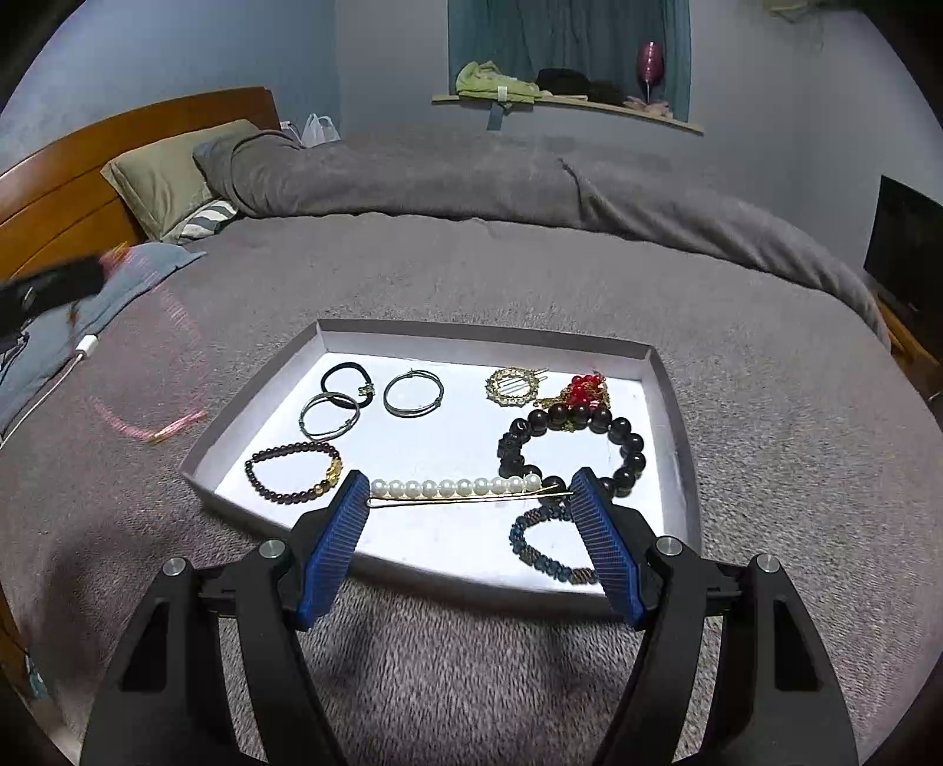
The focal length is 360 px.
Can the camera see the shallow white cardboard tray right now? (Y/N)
Y.
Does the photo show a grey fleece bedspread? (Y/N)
Y.
